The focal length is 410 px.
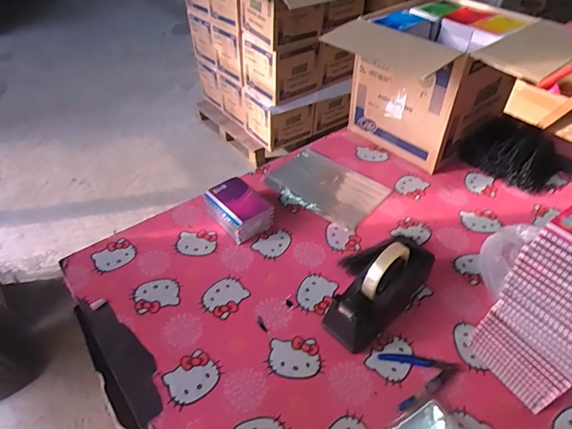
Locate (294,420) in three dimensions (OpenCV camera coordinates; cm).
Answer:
(1.2, 30.3, 60.6)

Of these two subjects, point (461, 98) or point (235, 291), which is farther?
point (461, 98)

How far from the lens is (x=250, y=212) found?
91.0 centimetres

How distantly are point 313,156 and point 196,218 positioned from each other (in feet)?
1.206

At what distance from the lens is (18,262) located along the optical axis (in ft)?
6.553

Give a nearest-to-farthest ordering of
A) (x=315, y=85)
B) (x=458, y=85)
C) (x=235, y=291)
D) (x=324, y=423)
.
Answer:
1. (x=324, y=423)
2. (x=235, y=291)
3. (x=458, y=85)
4. (x=315, y=85)

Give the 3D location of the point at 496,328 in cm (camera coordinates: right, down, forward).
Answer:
(31.8, 17.2, 62.1)

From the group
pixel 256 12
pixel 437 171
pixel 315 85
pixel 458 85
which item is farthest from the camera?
pixel 315 85

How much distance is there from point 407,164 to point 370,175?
3.98 inches

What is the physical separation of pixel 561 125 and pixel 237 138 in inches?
74.63

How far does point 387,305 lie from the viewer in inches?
26.45

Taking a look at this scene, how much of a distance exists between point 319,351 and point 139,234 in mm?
457

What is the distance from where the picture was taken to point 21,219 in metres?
2.306

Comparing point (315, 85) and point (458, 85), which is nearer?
point (458, 85)

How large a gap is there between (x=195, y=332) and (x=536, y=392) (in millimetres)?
534

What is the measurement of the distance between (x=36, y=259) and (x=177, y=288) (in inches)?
63.26

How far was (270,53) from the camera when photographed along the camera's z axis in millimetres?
2215

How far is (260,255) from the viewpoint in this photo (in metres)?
0.848

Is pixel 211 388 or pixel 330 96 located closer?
pixel 211 388

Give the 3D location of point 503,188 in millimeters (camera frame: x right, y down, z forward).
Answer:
(530, -63, 1004)

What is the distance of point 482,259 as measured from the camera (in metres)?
0.807

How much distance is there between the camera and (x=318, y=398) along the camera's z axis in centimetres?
62.7

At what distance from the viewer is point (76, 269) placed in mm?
820
